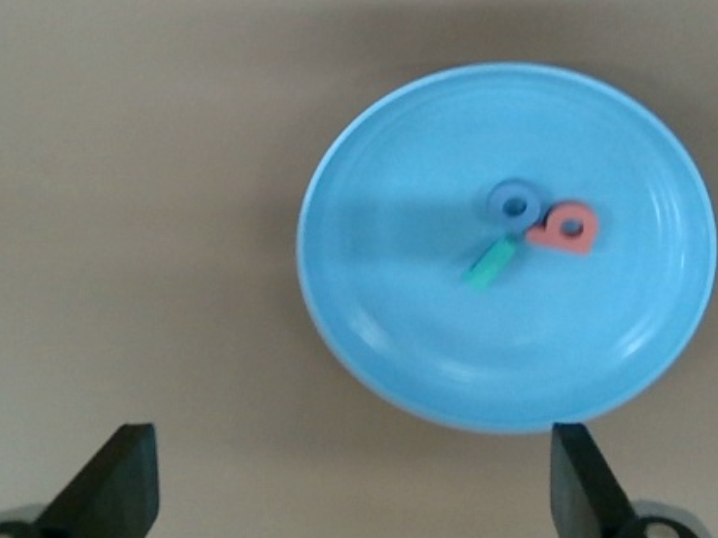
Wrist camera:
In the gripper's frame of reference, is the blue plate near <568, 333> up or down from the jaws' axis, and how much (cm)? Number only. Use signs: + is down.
3.1
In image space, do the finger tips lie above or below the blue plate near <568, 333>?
below
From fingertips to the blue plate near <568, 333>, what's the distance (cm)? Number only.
20.9
